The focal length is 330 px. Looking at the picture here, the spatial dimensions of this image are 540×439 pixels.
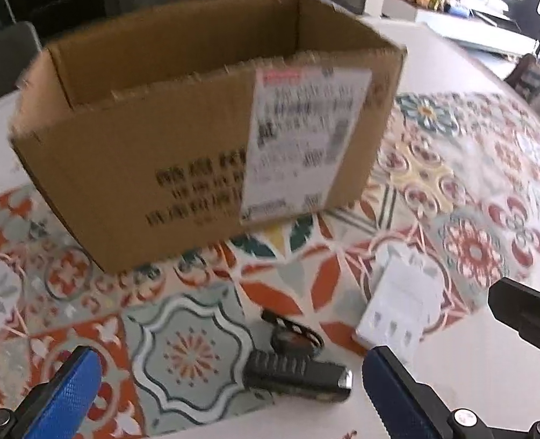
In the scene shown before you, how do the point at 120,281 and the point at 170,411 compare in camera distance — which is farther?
the point at 120,281

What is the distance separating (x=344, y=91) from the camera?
185 millimetres

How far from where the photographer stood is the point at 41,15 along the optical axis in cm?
209.5

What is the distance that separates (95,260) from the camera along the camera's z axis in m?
0.22

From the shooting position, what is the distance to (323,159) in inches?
9.06

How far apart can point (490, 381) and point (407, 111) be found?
1.108ft

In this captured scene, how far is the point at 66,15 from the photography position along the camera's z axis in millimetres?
2235

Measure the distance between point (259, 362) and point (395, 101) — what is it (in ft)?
1.27

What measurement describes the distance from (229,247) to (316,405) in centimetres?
14.3

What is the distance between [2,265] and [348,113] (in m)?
0.34

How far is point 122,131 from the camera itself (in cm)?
15.0

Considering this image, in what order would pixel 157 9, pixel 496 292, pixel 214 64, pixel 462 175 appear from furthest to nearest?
pixel 462 175
pixel 214 64
pixel 157 9
pixel 496 292

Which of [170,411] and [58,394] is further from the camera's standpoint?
[170,411]

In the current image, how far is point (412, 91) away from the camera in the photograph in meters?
0.44

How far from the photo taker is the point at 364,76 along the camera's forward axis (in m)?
0.18

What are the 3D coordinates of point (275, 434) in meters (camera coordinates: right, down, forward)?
(0.008, 0.143, 0.187)

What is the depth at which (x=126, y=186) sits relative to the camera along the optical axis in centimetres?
17.9

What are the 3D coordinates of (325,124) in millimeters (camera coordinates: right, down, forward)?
(36, -61, 202)

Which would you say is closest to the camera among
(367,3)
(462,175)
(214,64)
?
(214,64)

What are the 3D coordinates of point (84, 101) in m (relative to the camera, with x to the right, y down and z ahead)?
(-0.166, -0.114, 0.257)

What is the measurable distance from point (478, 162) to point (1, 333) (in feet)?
1.82

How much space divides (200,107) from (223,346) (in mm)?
161

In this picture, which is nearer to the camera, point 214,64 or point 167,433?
point 167,433
